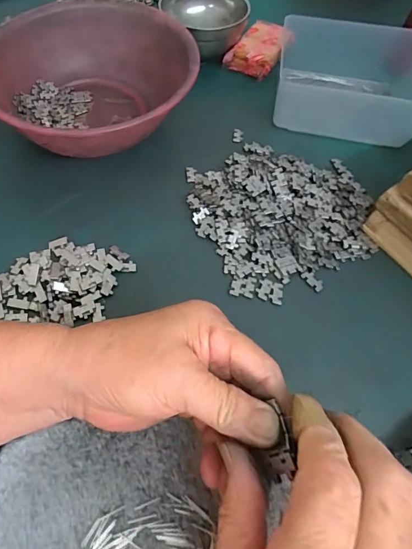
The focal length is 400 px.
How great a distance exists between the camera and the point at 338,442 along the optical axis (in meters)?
0.20

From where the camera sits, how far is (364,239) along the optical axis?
38.3 cm

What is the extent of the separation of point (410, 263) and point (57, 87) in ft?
1.29

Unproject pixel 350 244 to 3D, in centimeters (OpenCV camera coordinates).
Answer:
(11.6, -3.2, 37.8)

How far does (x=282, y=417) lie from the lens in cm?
22.4

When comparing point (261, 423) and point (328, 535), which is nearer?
point (328, 535)

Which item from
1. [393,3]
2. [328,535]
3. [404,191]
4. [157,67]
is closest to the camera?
[328,535]

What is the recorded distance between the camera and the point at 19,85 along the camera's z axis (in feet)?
1.23

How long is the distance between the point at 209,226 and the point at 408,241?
0.16 metres

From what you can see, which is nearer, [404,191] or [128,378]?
[128,378]

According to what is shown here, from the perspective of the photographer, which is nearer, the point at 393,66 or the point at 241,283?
the point at 241,283

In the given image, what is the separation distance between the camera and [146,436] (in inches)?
11.01

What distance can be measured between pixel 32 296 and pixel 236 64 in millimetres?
366

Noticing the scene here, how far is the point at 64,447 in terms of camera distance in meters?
0.27

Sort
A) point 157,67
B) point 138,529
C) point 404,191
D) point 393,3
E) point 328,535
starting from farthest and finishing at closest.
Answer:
point 393,3
point 157,67
point 404,191
point 138,529
point 328,535

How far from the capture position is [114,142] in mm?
344

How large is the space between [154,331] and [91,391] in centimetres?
4.5

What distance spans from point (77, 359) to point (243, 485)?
0.313 ft

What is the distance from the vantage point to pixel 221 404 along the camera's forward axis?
8.62 inches

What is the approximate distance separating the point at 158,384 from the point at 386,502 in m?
0.09

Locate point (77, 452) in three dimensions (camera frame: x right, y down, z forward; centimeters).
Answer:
(-8.5, 10.8, 26.7)

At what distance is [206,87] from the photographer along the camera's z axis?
45.9 cm

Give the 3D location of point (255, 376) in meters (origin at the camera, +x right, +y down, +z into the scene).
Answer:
(0.021, 0.049, 0.233)
